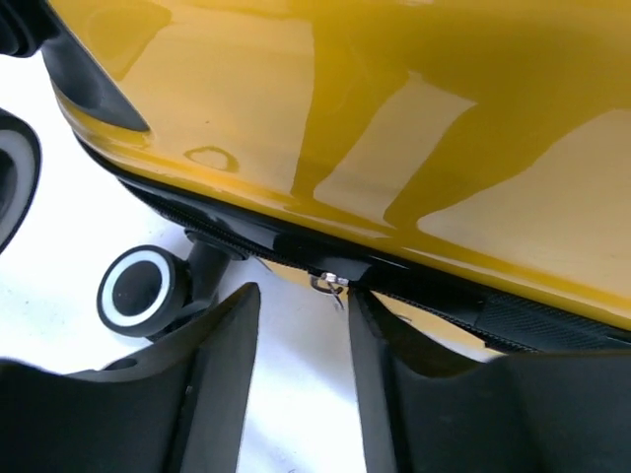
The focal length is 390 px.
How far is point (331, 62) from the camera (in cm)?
6.7
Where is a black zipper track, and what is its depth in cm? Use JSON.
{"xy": [235, 241], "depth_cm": 13.6}
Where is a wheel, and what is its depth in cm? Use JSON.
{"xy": [145, 285], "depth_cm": 21.3}
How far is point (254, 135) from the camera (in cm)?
9.0
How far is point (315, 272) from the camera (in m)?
0.13
